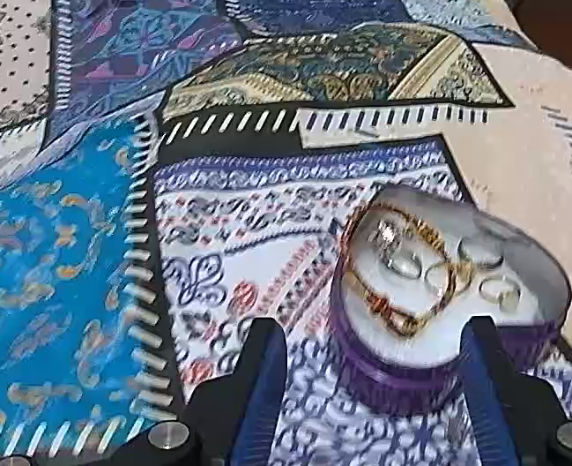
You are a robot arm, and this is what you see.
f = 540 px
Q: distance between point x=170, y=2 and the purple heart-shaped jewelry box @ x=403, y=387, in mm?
Around 496 mm, point to point.
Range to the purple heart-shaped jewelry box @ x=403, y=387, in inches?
It's roughly 7.3 in from the lens.
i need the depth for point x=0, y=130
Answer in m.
I'd estimate 0.461 m.
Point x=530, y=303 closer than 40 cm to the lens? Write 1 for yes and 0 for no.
1
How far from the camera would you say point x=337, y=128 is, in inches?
Somewhere near 12.4 in.
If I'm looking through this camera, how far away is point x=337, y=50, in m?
Looks like 0.360 m.
